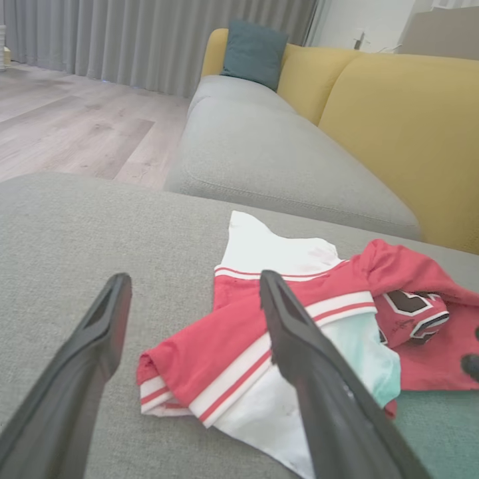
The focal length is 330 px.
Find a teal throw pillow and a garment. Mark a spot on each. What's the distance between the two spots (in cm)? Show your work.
Teal throw pillow: at (257, 42), depth ~ 239.7 cm
Garment: at (209, 378), depth ~ 19.7 cm
Gap across the image ~ 172.9 cm
Depth gap = 239.7 - 19.7 = 220.0 cm
Straight-line distance = sqrt(gap across the image**2 + depth gap**2) = sqrt(172.9**2 + 220.0**2) = 279.8 cm
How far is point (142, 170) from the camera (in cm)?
151.1
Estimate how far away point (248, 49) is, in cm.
240.6
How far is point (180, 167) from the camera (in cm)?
71.4
